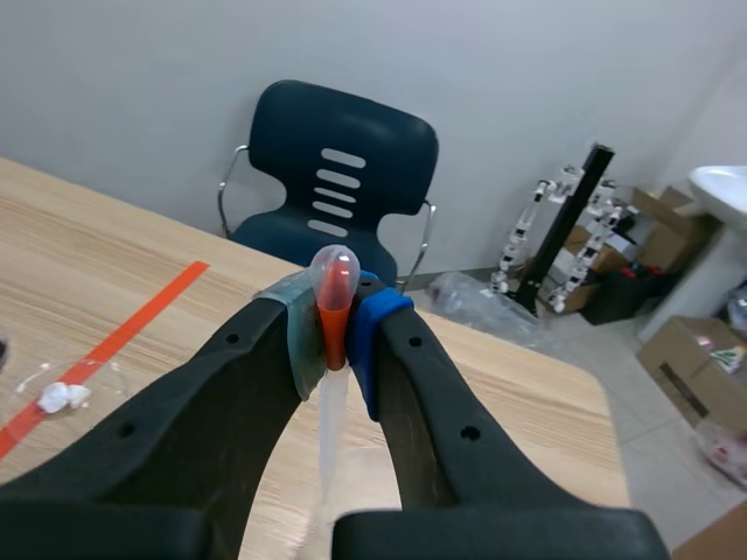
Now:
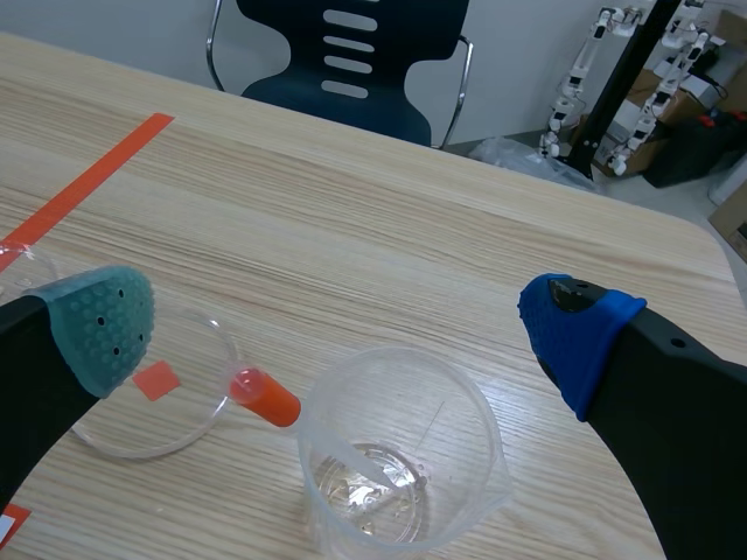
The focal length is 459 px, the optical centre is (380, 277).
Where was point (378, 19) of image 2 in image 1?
[362, 180]
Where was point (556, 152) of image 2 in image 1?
[505, 288]
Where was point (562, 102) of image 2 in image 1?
[509, 247]
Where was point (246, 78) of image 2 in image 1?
[245, 212]
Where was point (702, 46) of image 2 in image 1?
[617, 216]
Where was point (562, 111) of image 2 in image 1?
[509, 255]
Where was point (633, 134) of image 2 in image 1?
[569, 279]
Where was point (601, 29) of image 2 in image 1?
[539, 196]
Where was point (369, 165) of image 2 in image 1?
hidden
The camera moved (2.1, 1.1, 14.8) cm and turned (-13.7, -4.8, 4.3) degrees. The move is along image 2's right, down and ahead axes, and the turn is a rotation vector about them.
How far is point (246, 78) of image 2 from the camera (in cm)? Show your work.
In image 1: (245, 212)
Lens distortion: small
With the camera's turn undone = (245, 212) rotated by (13.7, 4.8, -4.3) degrees = (270, 106)
Shift in y = 106 - 78 = 28 px
Pixels from centre = 106 - 277 = -171 px
Depth = (focal length × move down - pixels from centre × move ahead) / shift = (459 × 1.1 - (-171) × 14.8) / 28 = (504.9 - (-2530.8)) / 28 = 3035.7 / 28 = 108.4 cm
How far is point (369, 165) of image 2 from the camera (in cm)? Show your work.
In image 1: hidden, so can't triangulate
Depth by eye ≈ 41.5 cm
